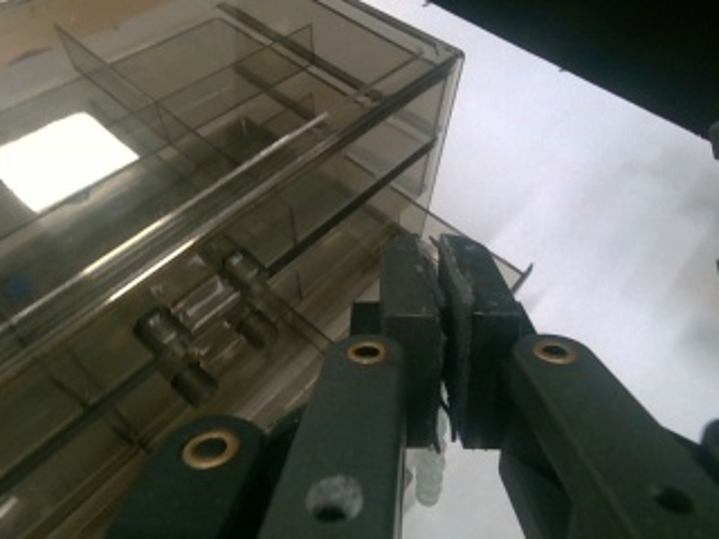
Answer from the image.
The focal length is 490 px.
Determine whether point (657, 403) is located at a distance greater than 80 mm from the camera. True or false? True.
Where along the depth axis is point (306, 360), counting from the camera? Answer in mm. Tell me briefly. Its depth is about 209 mm.
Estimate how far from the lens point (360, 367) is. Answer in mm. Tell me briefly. Its depth is about 70 mm.
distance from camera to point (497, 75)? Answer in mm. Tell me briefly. The camera is 342 mm from point (497, 75).
